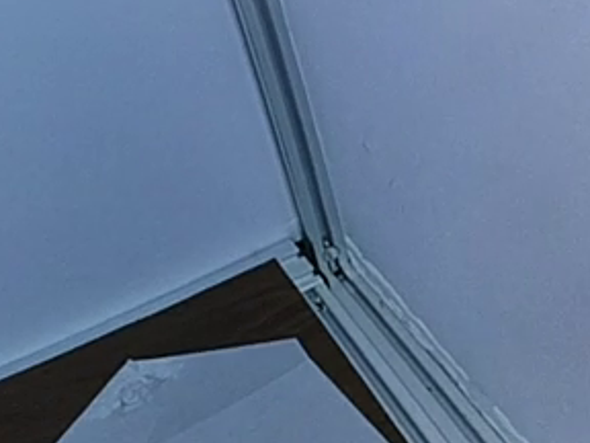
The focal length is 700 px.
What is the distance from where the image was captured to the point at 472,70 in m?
0.291

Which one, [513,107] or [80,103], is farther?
[80,103]

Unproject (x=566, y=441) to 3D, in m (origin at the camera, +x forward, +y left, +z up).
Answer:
(0.323, -0.139, -0.110)

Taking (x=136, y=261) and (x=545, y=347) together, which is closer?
(x=545, y=347)

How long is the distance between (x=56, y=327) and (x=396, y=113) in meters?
0.344

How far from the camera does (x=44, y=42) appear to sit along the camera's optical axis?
0.456 m

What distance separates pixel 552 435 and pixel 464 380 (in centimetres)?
9.5

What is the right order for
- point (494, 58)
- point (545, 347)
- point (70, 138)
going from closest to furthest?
point (494, 58)
point (545, 347)
point (70, 138)

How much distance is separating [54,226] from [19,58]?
0.137 m

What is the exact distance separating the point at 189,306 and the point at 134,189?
105 millimetres

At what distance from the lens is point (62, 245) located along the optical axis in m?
0.530

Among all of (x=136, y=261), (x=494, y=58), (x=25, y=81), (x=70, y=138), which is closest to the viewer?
(x=494, y=58)

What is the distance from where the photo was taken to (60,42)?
1.513 feet

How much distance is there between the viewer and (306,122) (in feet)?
1.756

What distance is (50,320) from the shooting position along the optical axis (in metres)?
0.555

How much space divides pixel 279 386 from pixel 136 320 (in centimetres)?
15.6

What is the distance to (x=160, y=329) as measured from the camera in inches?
21.32

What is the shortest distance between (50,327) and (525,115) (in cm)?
43.6

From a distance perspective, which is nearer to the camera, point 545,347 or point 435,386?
point 545,347

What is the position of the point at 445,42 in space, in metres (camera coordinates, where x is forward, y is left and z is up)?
(0.304, -0.069, 0.080)

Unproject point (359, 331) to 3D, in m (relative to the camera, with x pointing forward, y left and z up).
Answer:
(0.496, -0.047, -0.078)

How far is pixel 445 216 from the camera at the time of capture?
1.241 feet

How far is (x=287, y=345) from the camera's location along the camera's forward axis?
1.575 ft
